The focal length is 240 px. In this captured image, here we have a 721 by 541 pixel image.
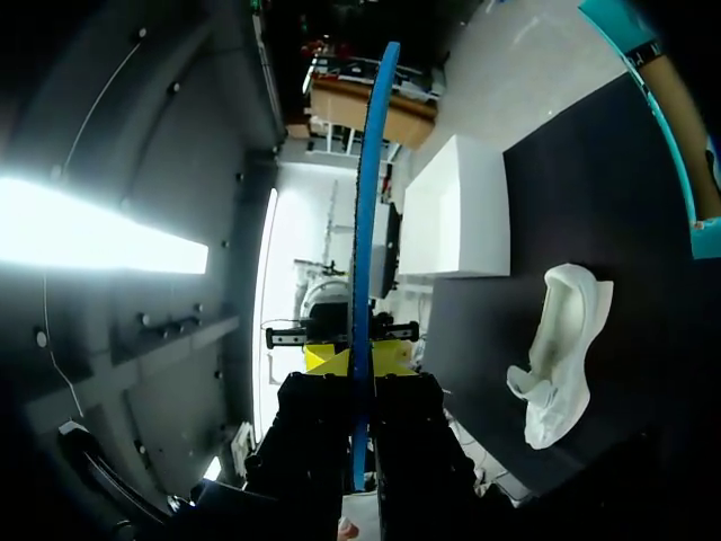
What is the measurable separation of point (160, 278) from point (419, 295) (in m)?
3.44

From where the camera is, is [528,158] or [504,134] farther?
[504,134]

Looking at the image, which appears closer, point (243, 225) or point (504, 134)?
point (504, 134)

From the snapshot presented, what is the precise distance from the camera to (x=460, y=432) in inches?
57.40

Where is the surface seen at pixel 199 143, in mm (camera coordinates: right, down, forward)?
(-2440, -1835, 2624)

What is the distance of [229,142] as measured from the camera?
3535 millimetres

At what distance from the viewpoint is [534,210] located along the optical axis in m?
0.37

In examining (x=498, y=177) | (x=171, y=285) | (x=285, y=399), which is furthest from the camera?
(x=171, y=285)

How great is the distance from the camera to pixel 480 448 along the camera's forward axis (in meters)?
1.16

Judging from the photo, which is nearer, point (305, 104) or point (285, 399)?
point (285, 399)

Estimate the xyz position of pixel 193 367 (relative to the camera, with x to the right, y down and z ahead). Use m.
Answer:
(-3.023, 1.824, 3.188)

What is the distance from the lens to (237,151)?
3984 mm

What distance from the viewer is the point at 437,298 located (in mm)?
785

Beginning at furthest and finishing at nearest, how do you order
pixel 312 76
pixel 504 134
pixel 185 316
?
pixel 185 316 → pixel 312 76 → pixel 504 134

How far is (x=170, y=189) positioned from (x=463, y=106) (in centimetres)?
371.5

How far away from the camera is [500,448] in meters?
0.33

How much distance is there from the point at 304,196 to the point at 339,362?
17.163 ft

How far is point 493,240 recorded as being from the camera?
1.433 feet

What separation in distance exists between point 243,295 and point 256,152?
327.5 cm

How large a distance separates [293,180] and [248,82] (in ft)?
8.31

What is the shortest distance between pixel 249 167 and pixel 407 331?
18.685 ft

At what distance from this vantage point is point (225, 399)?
14.416 feet

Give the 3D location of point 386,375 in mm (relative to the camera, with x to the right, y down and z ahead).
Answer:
(10, 43, 87)
